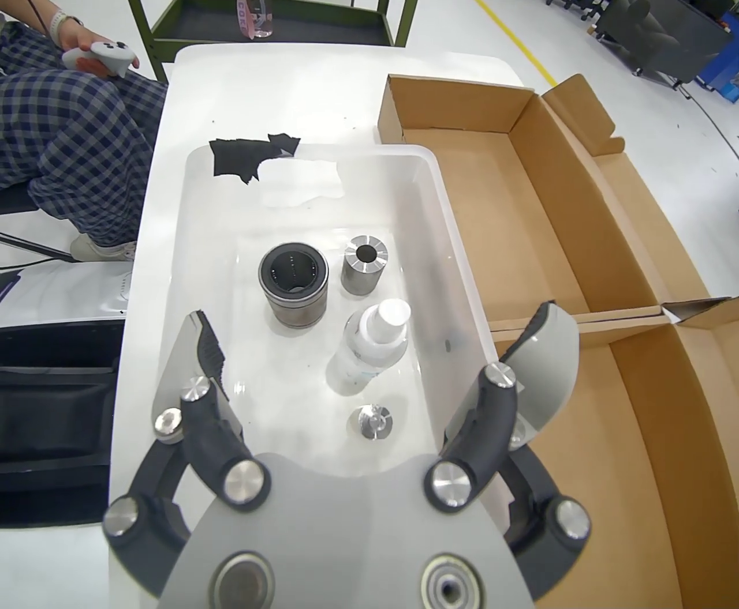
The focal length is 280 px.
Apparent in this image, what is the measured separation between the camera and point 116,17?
145.5 cm

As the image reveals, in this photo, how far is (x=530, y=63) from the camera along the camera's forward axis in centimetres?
184.2

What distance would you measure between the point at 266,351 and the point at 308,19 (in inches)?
43.70

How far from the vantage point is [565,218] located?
322 mm

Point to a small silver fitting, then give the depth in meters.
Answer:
(375,420), 0.193 meters

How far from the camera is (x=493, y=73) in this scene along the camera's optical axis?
1.565ft

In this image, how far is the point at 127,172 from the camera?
43.1 cm

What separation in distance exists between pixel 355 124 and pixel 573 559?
1.454 feet

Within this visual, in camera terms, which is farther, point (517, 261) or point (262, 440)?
point (517, 261)

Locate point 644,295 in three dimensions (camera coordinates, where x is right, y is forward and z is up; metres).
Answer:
(0.274, 0.243, -0.003)

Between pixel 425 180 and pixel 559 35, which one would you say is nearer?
pixel 425 180

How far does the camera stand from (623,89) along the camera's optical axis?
1.94m

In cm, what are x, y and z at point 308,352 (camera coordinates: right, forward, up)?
(-4.7, 25.1, -5.4)

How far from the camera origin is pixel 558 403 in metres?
0.08

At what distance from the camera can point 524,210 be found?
347 millimetres

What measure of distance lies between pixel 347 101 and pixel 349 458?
1.484 feet

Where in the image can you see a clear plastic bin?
[456,243]

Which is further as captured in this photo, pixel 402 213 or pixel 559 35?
pixel 559 35

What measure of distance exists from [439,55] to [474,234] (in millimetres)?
399

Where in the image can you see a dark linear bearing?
(294, 282)

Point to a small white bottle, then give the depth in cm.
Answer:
(370, 349), 14.7 cm
